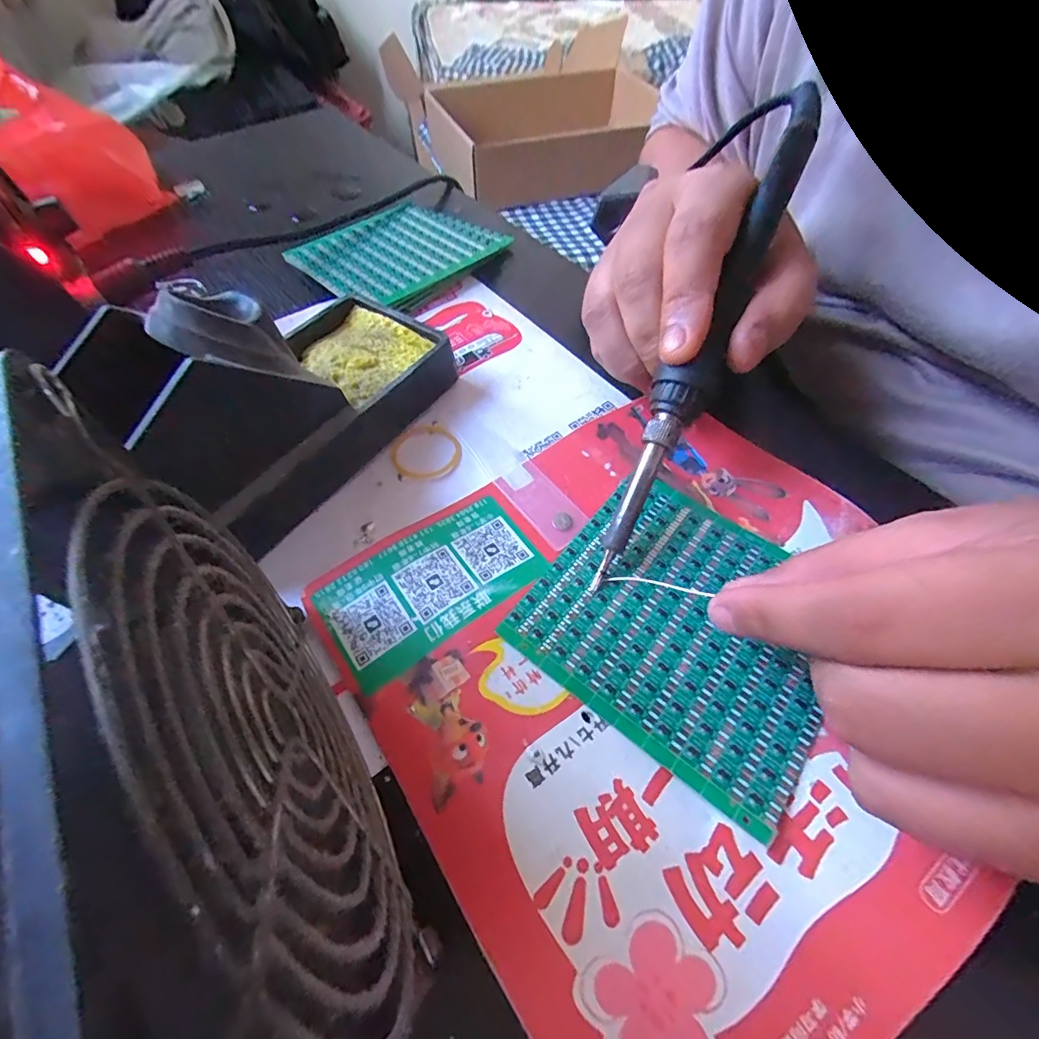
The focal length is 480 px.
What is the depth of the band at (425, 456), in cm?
22.1
